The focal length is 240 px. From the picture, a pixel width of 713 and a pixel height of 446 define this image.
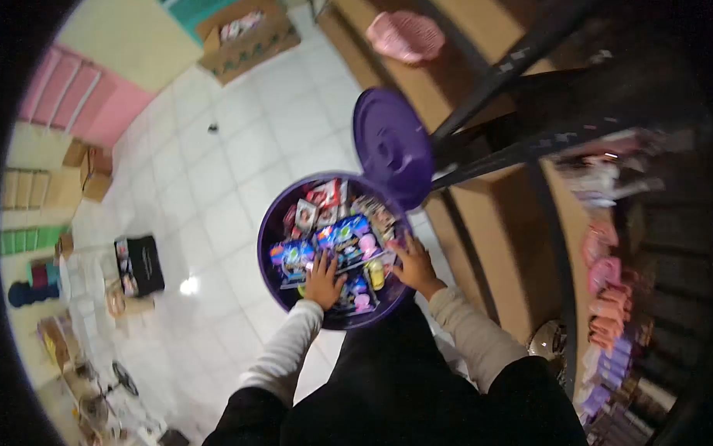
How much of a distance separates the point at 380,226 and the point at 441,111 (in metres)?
0.429

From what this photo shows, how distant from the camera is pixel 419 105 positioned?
2.123 feet

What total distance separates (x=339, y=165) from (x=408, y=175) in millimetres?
427

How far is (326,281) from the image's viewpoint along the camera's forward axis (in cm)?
55.3

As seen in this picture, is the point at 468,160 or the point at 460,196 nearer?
the point at 460,196

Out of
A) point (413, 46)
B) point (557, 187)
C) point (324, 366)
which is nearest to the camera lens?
point (557, 187)

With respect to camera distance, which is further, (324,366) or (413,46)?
(324,366)

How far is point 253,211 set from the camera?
1193mm

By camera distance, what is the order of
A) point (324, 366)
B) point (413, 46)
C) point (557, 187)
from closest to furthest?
point (557, 187), point (413, 46), point (324, 366)

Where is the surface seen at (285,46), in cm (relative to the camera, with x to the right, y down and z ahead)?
(-40.0, -98.7, 101.2)

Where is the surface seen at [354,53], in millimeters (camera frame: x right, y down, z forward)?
(-20, -913, 1046)

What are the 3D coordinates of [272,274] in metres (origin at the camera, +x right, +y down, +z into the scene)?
(-0.285, 0.173, 0.755)

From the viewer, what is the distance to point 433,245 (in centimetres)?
110.8

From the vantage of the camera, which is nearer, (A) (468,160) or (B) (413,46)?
(B) (413,46)

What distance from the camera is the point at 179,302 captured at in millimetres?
1127

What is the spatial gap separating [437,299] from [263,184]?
3.505 feet

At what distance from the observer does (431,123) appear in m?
0.645

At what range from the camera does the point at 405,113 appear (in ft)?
2.387

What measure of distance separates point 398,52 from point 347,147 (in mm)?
574

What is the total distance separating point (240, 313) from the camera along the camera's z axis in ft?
3.625

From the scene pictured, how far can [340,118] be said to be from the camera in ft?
3.701

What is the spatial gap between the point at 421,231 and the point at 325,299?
72.8 centimetres

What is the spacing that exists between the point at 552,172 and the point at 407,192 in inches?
23.71
